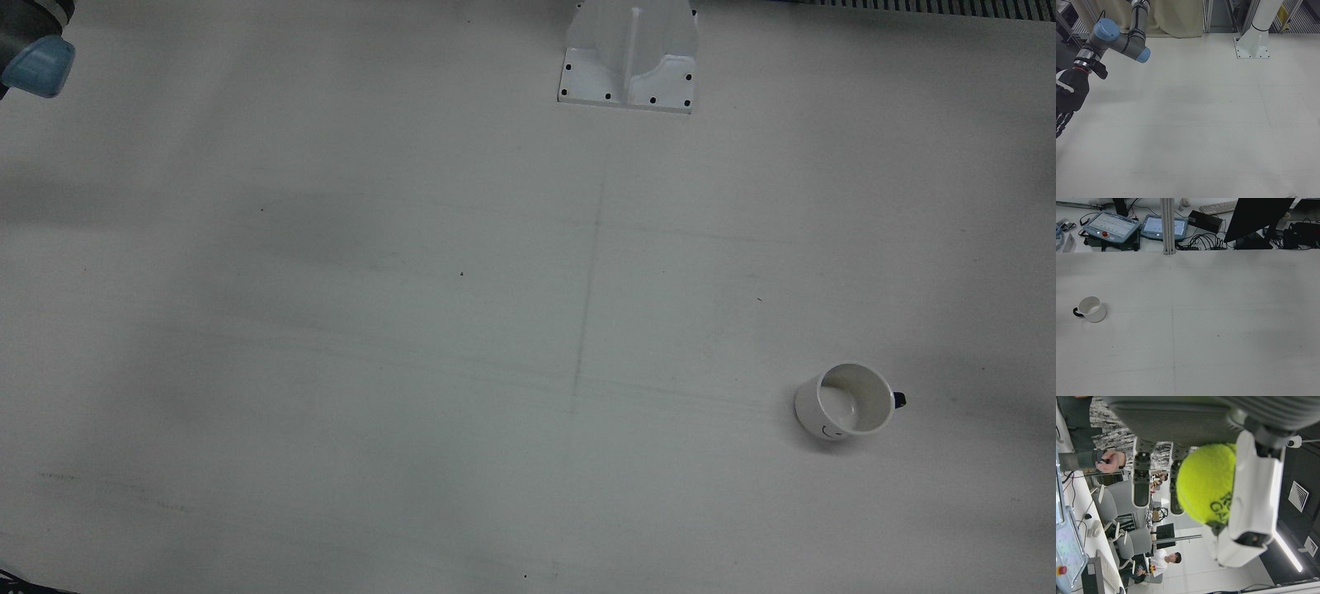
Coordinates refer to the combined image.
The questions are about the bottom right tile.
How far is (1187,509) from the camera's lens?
10.6cm

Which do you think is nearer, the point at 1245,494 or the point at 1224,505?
the point at 1245,494

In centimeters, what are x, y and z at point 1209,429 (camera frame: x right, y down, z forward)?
(1.0, -3.1, 9.1)

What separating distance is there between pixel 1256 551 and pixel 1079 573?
0.80 meters

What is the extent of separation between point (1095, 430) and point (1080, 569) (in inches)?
30.07

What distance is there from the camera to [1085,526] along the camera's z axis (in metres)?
1.05

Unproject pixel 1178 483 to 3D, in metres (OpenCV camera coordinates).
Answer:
(-0.005, -0.006, 0.104)

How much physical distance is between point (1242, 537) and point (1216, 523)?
0.03m

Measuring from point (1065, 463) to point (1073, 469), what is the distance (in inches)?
1.55

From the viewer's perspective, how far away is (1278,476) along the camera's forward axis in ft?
0.23

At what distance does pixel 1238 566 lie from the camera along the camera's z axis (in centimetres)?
8.7

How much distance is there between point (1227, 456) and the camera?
97 millimetres

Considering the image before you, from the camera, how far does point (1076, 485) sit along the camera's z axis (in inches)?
39.99

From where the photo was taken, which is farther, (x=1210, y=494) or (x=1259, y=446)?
(x=1210, y=494)

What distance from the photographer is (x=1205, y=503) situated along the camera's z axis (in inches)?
3.85

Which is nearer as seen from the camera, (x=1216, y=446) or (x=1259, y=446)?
(x=1259, y=446)

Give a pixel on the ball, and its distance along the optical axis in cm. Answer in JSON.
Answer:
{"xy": [1208, 484], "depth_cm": 9.6}

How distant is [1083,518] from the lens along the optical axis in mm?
1052
